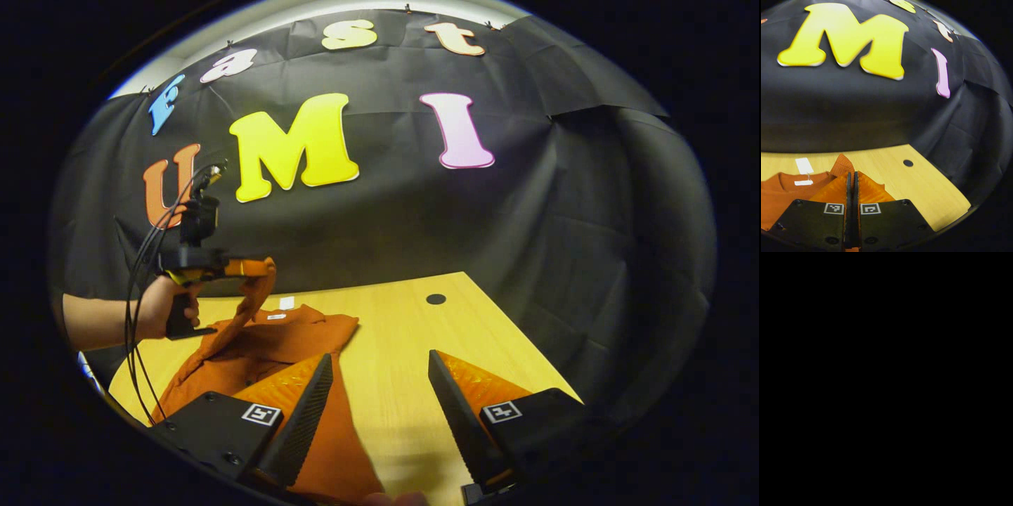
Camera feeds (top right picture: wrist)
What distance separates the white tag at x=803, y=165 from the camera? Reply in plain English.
The range from the camera to the white tag at x=803, y=165 is 27.0 centimeters.

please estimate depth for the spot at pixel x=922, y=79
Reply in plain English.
In camera coordinates, the spot at pixel x=922, y=79 has a depth of 38.6 centimeters.

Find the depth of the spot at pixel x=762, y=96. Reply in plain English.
Looking through the camera, the spot at pixel x=762, y=96 is about 13.6 centimeters away.

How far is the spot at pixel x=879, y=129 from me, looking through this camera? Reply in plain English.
Looking through the camera, the spot at pixel x=879, y=129 is about 40.8 centimeters away.

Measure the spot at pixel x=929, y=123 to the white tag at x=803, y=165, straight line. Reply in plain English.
The Euclidean distance from the spot at pixel x=929, y=123 to the white tag at x=803, y=165 measures 61.2 centimeters.

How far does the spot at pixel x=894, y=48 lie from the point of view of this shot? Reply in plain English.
From the lens, the spot at pixel x=894, y=48 is about 27.8 centimeters away.

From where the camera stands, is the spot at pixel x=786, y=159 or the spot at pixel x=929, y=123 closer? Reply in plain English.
Between the spot at pixel x=929, y=123 and the spot at pixel x=786, y=159, the nearer to the camera turns out to be the spot at pixel x=786, y=159.

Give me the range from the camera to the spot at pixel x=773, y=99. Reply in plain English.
The spot at pixel x=773, y=99 lies at roughly 16.0 centimeters from the camera.

